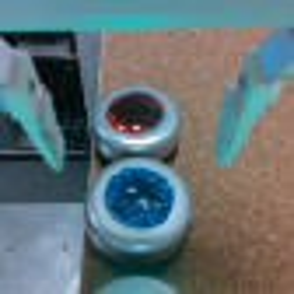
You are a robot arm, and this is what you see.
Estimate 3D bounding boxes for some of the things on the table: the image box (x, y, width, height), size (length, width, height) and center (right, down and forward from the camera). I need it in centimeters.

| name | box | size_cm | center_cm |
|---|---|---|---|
| silver jar with blue lid | [84, 158, 108, 108] | [6.6, 6.5, 4.5] | [-0.5, 4.3, 23.8] |
| silver jar with blue lid | [91, 84, 91, 77] | [6.6, 6.5, 4.2] | [-0.9, -1.3, 28.6] |

